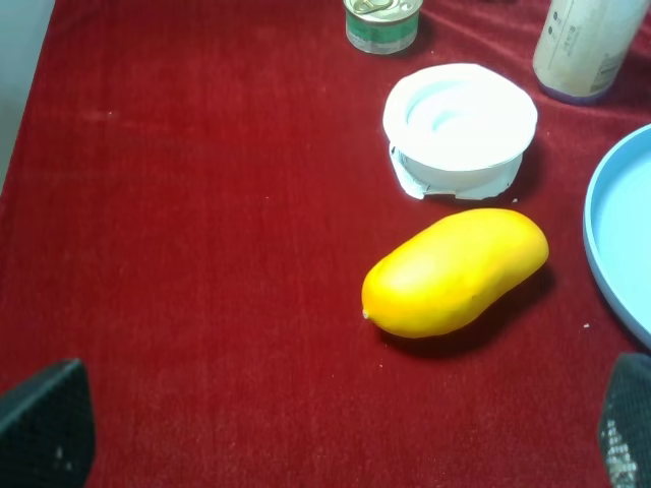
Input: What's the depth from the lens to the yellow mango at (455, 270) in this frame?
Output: ~34.2 cm.
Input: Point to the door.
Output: I can't see the door here.
